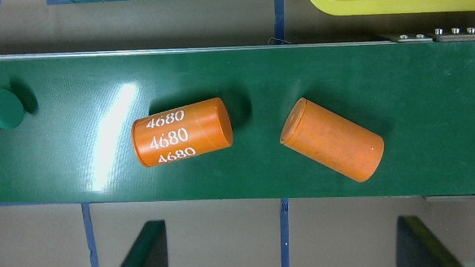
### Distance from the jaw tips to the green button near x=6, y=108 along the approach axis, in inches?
7.5 inches

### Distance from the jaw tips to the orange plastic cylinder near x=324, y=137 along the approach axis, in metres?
0.165 metres

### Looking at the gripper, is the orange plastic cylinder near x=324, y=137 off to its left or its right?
right

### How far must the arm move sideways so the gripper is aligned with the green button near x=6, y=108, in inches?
9.4 inches left

